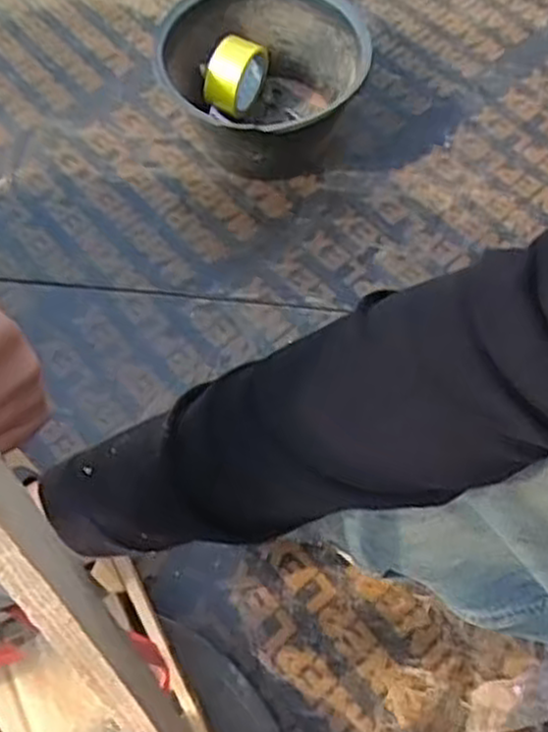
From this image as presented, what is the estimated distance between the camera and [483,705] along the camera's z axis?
0.737 m

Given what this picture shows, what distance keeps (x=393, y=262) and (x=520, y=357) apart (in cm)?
66.8

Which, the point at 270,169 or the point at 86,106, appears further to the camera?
the point at 86,106

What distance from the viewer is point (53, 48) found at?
3.806 feet

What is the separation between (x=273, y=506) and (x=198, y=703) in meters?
0.442

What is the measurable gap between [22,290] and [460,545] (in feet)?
2.284

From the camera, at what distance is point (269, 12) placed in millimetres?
1026

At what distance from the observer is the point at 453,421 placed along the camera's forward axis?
291 mm

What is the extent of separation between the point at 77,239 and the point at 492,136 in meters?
0.566

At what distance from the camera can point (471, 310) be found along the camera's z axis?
28.2 centimetres

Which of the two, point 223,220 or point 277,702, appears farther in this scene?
point 223,220

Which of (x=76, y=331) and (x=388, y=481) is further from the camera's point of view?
(x=76, y=331)

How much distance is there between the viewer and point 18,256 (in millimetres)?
966

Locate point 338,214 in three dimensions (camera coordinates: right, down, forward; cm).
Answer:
(8.0, -18.9, 96.8)

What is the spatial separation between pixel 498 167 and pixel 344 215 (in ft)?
0.729

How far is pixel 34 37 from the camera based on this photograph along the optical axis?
1171mm

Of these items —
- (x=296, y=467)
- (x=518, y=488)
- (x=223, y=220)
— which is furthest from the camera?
(x=223, y=220)

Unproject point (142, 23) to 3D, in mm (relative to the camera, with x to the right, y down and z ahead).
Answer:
(-204, -533, 1179)

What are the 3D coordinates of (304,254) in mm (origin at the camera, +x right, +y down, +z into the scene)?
(38, -136, 946)

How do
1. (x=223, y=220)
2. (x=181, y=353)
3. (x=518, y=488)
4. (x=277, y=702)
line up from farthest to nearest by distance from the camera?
(x=223, y=220) > (x=181, y=353) > (x=277, y=702) > (x=518, y=488)

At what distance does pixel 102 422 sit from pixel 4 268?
0.261 meters

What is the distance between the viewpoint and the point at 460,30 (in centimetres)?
112.8

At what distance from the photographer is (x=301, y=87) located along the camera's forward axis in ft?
3.527
